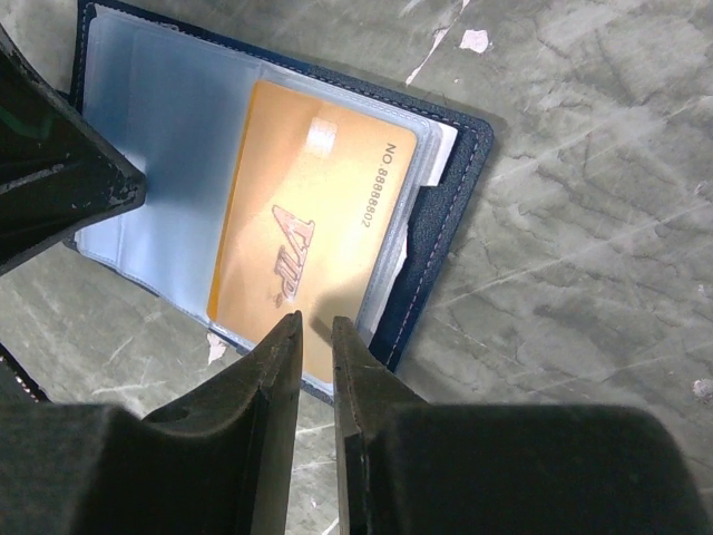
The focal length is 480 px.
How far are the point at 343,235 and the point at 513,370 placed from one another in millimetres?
67

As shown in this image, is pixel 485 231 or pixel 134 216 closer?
pixel 485 231

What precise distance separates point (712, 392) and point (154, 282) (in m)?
0.187

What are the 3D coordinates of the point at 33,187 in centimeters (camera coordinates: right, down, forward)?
(-9.3, -2.3, 13.4)

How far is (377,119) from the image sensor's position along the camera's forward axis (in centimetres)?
14.1

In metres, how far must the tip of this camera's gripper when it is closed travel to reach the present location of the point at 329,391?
0.035

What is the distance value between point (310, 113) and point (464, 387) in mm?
99

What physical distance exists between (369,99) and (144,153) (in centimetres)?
8.9

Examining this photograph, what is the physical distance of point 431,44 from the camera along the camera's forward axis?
0.136m

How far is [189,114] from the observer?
16.4 cm

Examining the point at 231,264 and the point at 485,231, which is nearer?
the point at 485,231

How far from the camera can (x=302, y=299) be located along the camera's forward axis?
0.163 meters

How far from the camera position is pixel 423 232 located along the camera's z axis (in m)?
0.147

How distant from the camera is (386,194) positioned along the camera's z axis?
0.144 meters

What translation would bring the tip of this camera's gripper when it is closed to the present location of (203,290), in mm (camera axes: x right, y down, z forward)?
(-45, -9, 31)

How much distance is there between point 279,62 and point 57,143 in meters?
0.071

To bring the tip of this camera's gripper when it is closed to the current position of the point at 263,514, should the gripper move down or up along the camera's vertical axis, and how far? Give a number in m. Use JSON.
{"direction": "down", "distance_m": 0.021}

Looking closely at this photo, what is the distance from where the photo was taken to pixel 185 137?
167 millimetres

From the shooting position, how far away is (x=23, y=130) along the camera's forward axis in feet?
0.406

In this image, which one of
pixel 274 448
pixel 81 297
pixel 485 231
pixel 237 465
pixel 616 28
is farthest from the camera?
pixel 81 297

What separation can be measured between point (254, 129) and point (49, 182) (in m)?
0.063

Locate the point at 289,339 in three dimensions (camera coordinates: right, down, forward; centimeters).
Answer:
(-1.7, 1.8, 11.9)

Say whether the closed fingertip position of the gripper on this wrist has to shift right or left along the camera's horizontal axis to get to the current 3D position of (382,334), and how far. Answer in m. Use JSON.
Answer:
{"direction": "right", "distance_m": 0.021}

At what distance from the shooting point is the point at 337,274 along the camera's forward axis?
0.156 m

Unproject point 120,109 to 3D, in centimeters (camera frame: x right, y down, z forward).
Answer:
(-8.8, -5.9, 17.5)

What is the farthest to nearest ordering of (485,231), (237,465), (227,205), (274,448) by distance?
1. (227,205)
2. (485,231)
3. (274,448)
4. (237,465)

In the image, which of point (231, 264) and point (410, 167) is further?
point (231, 264)
